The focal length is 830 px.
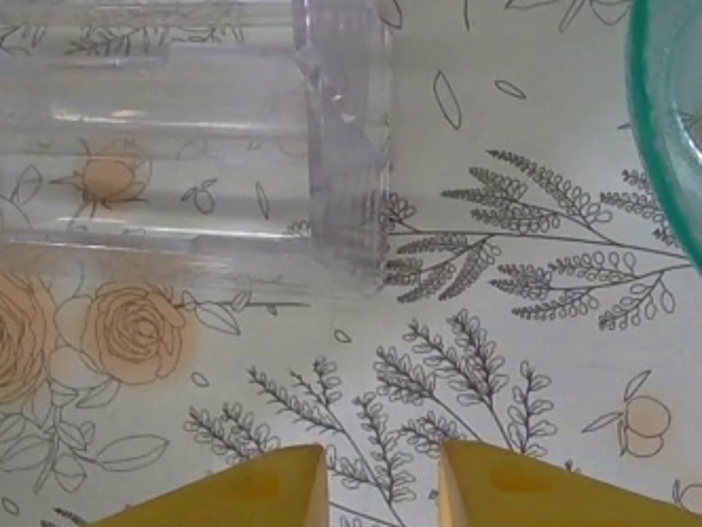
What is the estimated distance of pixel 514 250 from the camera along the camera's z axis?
181mm

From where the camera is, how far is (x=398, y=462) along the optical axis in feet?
0.643

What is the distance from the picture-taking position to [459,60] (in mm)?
176

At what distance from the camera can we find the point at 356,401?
0.196 metres

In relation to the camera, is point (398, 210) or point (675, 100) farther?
point (398, 210)

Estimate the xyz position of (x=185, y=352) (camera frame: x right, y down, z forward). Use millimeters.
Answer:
(-40, 21, 204)

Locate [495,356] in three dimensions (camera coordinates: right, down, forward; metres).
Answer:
(0.032, 0.020, 0.186)

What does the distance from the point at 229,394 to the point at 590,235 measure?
9.3 centimetres

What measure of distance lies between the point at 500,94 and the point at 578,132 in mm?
19

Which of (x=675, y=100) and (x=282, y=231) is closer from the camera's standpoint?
(x=675, y=100)

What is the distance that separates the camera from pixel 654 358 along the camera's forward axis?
6.99 inches

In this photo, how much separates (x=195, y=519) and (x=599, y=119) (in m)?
0.127

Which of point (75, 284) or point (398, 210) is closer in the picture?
point (398, 210)

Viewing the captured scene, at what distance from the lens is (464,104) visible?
17.7cm

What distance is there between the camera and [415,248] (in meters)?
0.186

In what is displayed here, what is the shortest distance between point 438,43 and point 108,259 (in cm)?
9.5

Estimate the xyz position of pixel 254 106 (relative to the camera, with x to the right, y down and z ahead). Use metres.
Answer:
(-0.022, -0.036, 0.189)

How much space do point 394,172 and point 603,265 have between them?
50mm

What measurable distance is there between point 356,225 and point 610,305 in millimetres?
58

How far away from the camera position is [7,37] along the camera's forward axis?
202mm

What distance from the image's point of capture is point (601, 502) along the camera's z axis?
0.250ft

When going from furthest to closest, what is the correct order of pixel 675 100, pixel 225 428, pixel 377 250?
pixel 225 428 > pixel 377 250 > pixel 675 100

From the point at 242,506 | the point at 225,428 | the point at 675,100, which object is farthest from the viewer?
the point at 225,428
